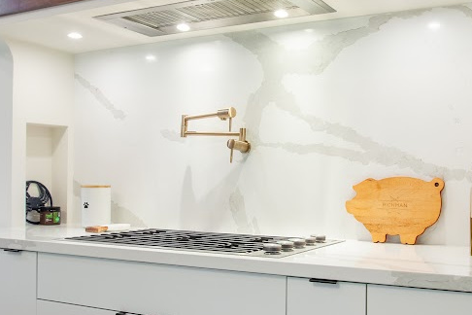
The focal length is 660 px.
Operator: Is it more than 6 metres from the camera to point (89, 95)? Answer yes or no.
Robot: no
